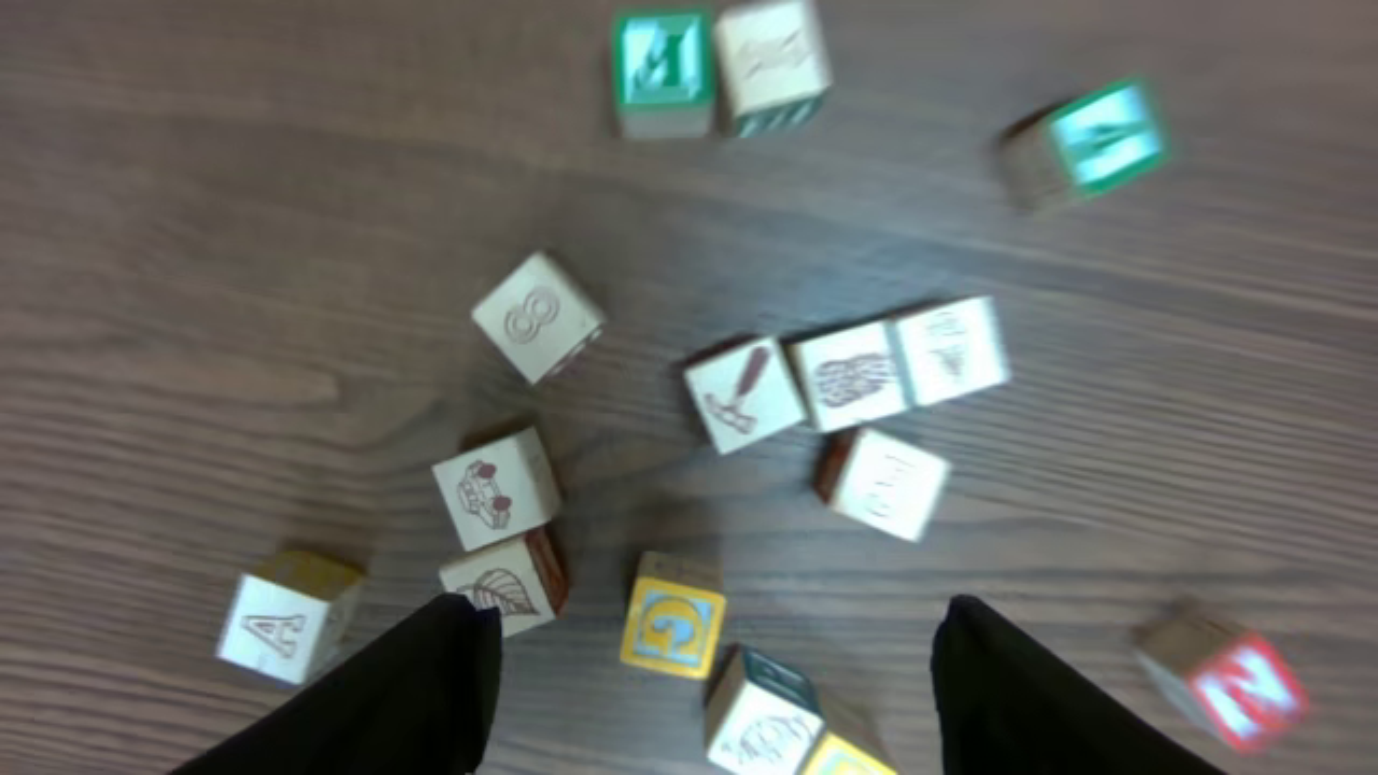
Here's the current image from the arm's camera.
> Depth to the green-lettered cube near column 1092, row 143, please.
22.1cm
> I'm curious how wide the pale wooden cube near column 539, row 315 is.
3.3cm
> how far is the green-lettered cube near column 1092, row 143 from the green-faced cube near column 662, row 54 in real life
14.0cm
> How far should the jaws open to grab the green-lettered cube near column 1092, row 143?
3.0cm
